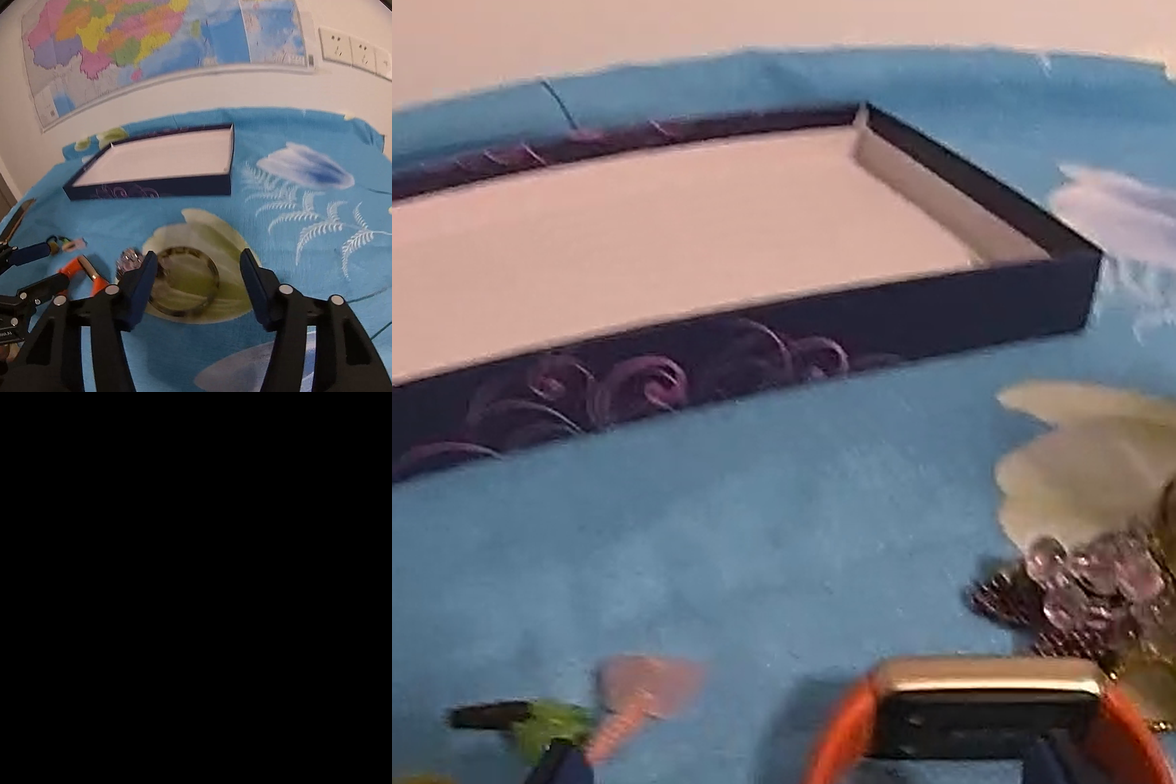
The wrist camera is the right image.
What depth would a depth sensor at the camera report for the pink charm near column 640, row 693 (cm)?
15.4 centimeters
Ranking the orange-strapped watch near column 984, row 713 and the dark blue tray near column 653, row 376 by distance from the camera, which comes out farther?
The dark blue tray
Okay, how far behind pixel column 510, row 646 does pixel column 439, row 148 sit (cm)?
23.7 centimeters
Of pixel column 621, row 615 and pixel column 1114, row 421, which lies nearer to the camera?
Pixel column 621, row 615
Estimate the distance between the camera and pixel column 964, row 427. Give it in cm.
23.2 centimeters
Which is more close to camera, pixel column 538, row 727 or pixel column 604, row 384?
Pixel column 538, row 727
Compute the norm of the vector from the dark blue tray near column 653, row 376 to the orange-strapped watch near column 984, row 713. Give it in cm.
13.2 centimeters
